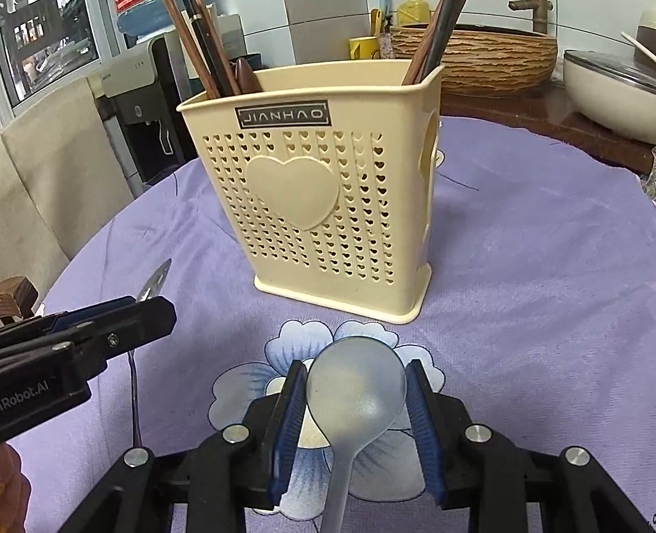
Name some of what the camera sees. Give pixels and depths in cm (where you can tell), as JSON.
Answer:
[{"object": "pan", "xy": [627, 90]}, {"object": "utensil holder", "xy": [339, 212], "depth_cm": 18.1}, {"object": "table", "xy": [549, 284], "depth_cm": 21.3}]

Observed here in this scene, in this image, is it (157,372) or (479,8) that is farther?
(479,8)

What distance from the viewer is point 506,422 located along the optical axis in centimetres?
15.5

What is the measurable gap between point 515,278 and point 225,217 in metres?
0.289

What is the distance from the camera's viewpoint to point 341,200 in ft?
0.571

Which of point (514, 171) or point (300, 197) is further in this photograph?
point (514, 171)

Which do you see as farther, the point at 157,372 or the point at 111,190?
the point at 111,190

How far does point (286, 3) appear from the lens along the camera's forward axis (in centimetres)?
64.1

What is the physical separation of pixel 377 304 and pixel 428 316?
3.6 centimetres

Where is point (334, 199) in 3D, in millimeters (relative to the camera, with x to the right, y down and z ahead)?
(3, -35, 175)

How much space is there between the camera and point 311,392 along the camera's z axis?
0.123m

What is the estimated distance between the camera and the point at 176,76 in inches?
25.38

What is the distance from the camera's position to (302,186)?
17.6 cm

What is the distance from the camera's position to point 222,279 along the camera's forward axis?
0.950 feet

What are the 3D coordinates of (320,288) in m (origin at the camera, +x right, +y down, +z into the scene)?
(-0.005, 0.016, 0.241)

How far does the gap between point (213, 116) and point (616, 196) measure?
14.81 inches

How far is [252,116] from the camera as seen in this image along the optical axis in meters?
0.157

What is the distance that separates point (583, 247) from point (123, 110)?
105.2 centimetres
